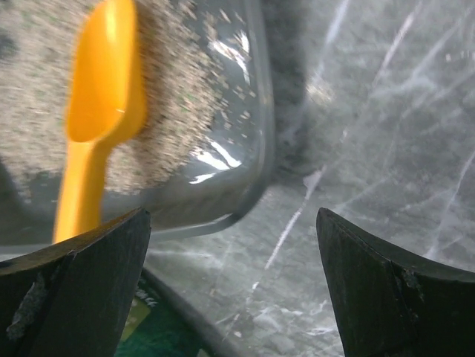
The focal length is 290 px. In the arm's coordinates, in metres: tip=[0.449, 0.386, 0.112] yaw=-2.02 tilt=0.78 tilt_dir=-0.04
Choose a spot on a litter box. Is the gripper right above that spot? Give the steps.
Litter box: pixel (213, 191)
Spot straight below the gripper: (278, 183)
Error right in the image ~ -0.056 m
Error up in the image ~ -0.011 m
Image right, in the arm's axes = (cos(yaw), sin(yaw)) = (cos(-2.02), sin(-2.02)) = (-0.434, -0.901)
Image up, in the arm's axes = (-sin(yaw), cos(yaw)) = (0.901, -0.434)
Move = error right * image right + error up * image up = -0.056 * (-0.434, -0.901) + (-0.011) * (0.901, -0.434) = (0.014, 0.055) m
Target = tip + move = (0.449, 0.386) + (0.014, 0.055) = (0.463, 0.441) m
Distance to move = sqrt(0.014**2 + 0.055**2) = 0.057 m
Lined up (within 0.02 m)? 0.057 >= 0.02, so no
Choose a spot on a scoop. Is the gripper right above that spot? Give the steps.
Scoop: pixel (106, 108)
Spot straight below the gripper: (278, 183)
Error right in the image ~ -0.116 m
Error up in the image ~ 0.057 m
Image right, in the arm's axes = (cos(yaw), sin(yaw)) = (cos(-2.02), sin(-2.02)) = (-0.434, -0.901)
Image up, in the arm's axes = (-sin(yaw), cos(yaw)) = (0.901, -0.434)
Move = error right * image right + error up * image up = -0.116 * (-0.434, -0.901) + 0.057 * (0.901, -0.434) = (0.102, 0.080) m
Target = tip + move = (0.449, 0.386) + (0.102, 0.080) = (0.551, 0.466) m
Distance to move = sqrt(0.102**2 + 0.080**2) = 0.130 m
Lined up (within 0.02 m)? 0.130 >= 0.02, so no
